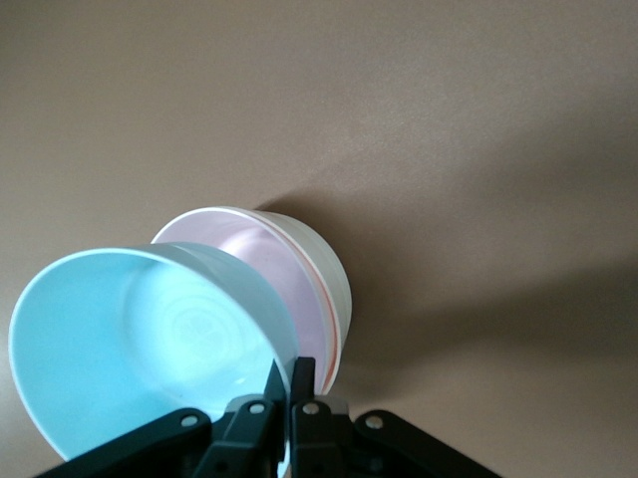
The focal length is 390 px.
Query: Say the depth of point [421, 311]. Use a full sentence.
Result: In this image, the depth of point [421, 311] is roughly 207 millimetres.
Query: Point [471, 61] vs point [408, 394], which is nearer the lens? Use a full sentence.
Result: Of the two, point [471, 61] and point [408, 394], the one nearest the camera is point [471, 61].
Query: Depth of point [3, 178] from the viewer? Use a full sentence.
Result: From the lens, point [3, 178] is about 350 millimetres away.
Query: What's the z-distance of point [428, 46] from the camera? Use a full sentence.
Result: The camera is separated from point [428, 46] by 178 millimetres.
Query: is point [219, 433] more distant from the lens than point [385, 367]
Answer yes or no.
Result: No.
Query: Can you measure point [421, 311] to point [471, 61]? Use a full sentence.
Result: In the real scene, point [421, 311] and point [471, 61] are separated by 124 millimetres, point to point.
